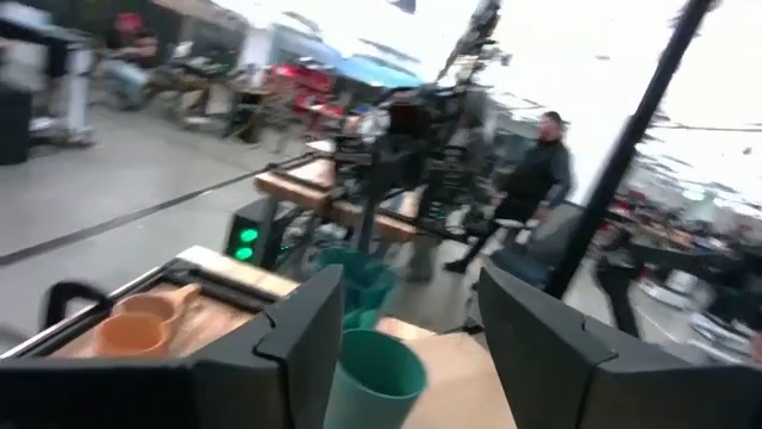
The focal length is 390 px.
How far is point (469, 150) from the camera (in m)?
0.542
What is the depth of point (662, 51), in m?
0.604
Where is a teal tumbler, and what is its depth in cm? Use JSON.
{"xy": [379, 375], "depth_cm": 36.9}
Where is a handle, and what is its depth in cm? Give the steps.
Position in the image: (67, 291)
Endpoints: (43, 308), (101, 291)
Apparent span = √((101 - 43)² + (308 - 291)²) = 60 px
Physical span ≈ 9.1 cm
Distance = focal length × physical span / apparent span = 390 × 9.1 / 60 = 59.1 cm
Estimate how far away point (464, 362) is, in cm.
59.7
